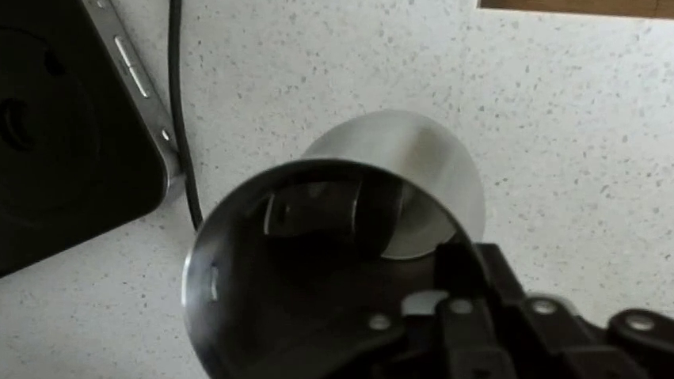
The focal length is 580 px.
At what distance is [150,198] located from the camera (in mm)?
377

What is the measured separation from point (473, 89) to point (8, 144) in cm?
30.3

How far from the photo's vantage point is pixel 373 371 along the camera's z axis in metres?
0.113

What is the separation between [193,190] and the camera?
0.396 m

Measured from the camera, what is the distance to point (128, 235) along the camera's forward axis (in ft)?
1.420

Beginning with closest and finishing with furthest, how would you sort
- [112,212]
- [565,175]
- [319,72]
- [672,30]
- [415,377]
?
[415,377]
[672,30]
[565,175]
[319,72]
[112,212]

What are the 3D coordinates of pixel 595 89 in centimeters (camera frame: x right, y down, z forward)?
(14.3, -5.5, 31.8)

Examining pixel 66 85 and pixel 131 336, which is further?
pixel 131 336

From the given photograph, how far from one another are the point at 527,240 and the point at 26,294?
396 millimetres

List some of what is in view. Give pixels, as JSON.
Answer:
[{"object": "cup", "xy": [432, 155]}]

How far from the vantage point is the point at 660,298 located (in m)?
0.335

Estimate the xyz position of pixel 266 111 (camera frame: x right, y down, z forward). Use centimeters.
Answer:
(-4.5, -5.0, 37.9)

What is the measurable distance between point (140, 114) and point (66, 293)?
190 mm

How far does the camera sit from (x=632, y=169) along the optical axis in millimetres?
322

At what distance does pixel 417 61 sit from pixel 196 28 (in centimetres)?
14.3

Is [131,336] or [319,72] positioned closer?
[319,72]

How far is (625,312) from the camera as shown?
122 mm

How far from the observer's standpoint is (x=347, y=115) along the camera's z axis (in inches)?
14.30
